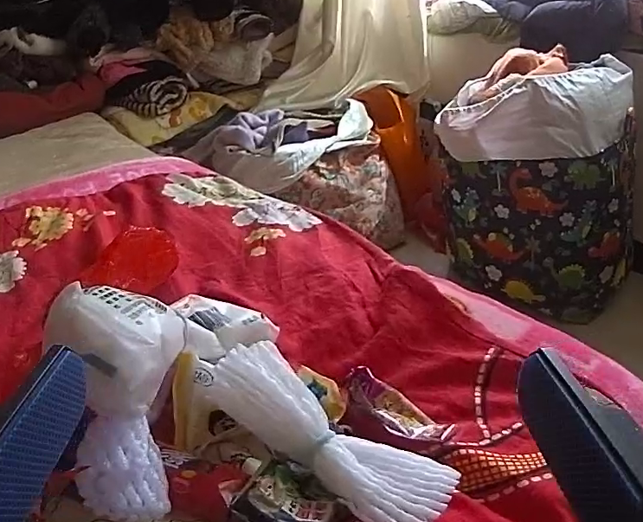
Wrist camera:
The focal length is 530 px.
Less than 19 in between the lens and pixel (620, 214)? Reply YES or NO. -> NO
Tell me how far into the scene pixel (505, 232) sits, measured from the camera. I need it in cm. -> Roughly 123 cm from the viewpoint.
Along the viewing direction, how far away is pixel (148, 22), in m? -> It's 1.57 m away.
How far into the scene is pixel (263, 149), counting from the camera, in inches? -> Roughly 55 in.
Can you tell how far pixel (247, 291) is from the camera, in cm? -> The camera is 46 cm from pixel (247, 291).
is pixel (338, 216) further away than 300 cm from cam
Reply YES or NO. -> NO
